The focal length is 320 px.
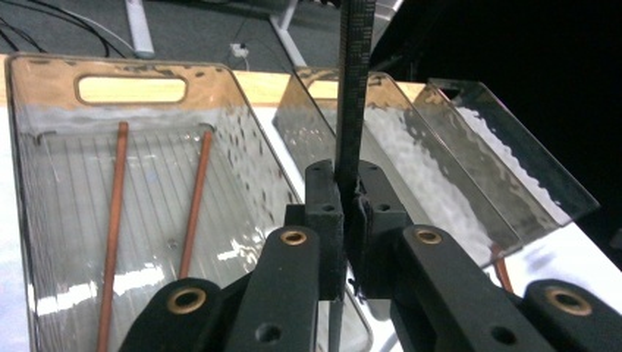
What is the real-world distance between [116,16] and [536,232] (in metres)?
1.670

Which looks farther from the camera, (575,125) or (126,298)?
(575,125)

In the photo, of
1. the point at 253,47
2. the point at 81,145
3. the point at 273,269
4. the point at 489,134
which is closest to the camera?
the point at 273,269

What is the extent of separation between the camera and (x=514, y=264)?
41.3 cm

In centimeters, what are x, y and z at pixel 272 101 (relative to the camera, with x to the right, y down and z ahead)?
(-5.4, -10.4, 44.4)

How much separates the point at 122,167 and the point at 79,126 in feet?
0.176

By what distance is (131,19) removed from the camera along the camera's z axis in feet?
4.376

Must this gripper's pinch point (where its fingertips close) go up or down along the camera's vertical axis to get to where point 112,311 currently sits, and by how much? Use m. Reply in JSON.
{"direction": "down", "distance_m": 0.082}

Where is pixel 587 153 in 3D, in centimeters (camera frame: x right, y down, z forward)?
(82.1, -7.0, 93.8)

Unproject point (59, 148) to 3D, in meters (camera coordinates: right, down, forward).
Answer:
(-0.207, -0.023, 0.260)

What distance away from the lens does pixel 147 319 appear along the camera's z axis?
0.171 ft

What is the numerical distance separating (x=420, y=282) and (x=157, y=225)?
242mm

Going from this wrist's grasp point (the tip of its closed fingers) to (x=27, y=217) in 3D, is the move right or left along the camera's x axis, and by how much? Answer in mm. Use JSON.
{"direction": "left", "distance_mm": 150}

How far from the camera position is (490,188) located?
41.9 cm

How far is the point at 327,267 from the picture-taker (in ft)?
0.260

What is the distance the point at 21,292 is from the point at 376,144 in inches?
15.18

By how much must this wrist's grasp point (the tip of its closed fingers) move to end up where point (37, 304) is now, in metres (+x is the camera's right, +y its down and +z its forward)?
(-0.131, 0.049, 0.027)

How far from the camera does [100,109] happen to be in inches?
10.69

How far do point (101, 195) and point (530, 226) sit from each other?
45.7 centimetres

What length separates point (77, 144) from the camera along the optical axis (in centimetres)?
26.8

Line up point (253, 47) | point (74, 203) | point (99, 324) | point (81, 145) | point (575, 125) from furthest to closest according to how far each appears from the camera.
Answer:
point (253, 47) → point (575, 125) → point (81, 145) → point (74, 203) → point (99, 324)

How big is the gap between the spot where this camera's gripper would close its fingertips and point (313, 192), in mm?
28

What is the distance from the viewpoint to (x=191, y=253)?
25.2 centimetres

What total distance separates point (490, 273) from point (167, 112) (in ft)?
1.329

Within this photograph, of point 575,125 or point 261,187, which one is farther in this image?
point 575,125

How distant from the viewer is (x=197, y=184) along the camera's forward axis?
0.948 feet

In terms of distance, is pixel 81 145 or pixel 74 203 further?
pixel 81 145
